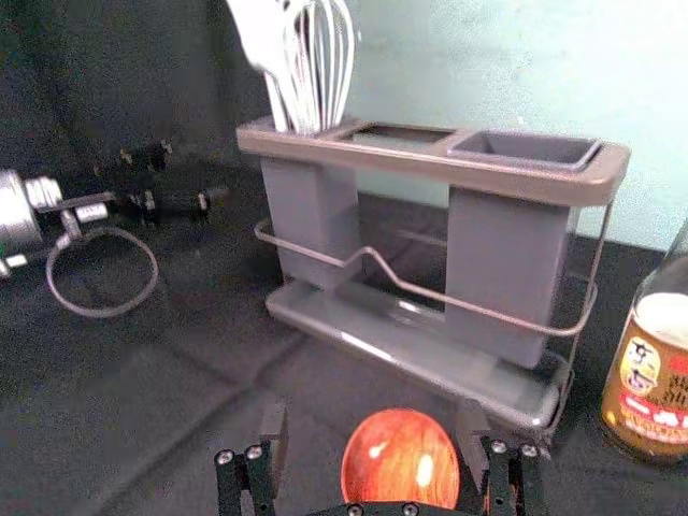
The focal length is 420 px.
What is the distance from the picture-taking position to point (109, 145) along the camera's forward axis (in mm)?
751

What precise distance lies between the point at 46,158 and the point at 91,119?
0.099 meters

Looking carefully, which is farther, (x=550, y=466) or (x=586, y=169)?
(x=550, y=466)

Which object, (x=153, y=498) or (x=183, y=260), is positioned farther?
(x=183, y=260)

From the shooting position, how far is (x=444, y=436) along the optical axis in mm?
227

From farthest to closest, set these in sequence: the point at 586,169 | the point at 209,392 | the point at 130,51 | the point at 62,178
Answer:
the point at 130,51
the point at 62,178
the point at 209,392
the point at 586,169

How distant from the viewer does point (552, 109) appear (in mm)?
674

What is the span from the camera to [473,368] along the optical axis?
0.292 metres

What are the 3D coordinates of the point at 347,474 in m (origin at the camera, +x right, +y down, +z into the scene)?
(0.002, 0.114, 0.221)

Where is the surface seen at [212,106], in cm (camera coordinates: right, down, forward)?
(-26.1, -30.3, 84.0)

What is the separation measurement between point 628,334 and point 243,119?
2.685 ft

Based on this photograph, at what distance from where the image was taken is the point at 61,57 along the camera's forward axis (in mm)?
658

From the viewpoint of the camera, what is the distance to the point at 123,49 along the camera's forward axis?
71.2 cm

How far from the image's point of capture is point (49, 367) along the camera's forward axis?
349 millimetres

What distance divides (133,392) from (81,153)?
1.865 feet

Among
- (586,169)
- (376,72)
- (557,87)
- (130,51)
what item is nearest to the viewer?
(586,169)

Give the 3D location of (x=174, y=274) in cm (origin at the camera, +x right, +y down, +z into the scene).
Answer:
(-17.8, 1.7, 44.6)

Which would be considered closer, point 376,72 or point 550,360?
point 550,360

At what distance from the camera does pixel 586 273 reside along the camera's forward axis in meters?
0.389

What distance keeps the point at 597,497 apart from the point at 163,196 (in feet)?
1.213

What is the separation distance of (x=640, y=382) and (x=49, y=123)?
0.815 m

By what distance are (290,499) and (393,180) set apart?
756 mm

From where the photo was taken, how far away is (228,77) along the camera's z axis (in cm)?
83.0
